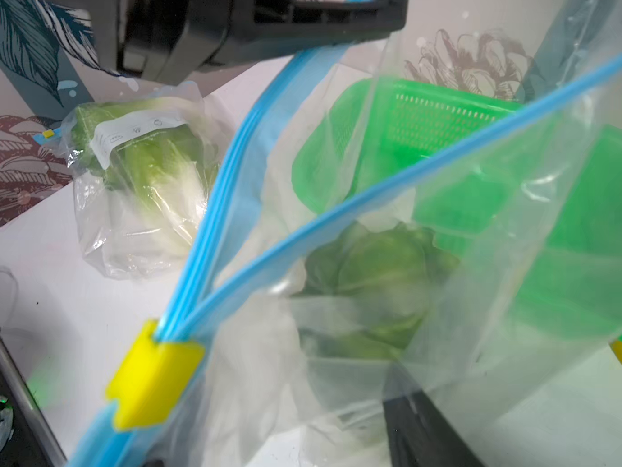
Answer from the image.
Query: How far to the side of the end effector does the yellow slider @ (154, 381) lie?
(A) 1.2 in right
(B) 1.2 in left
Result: (B)
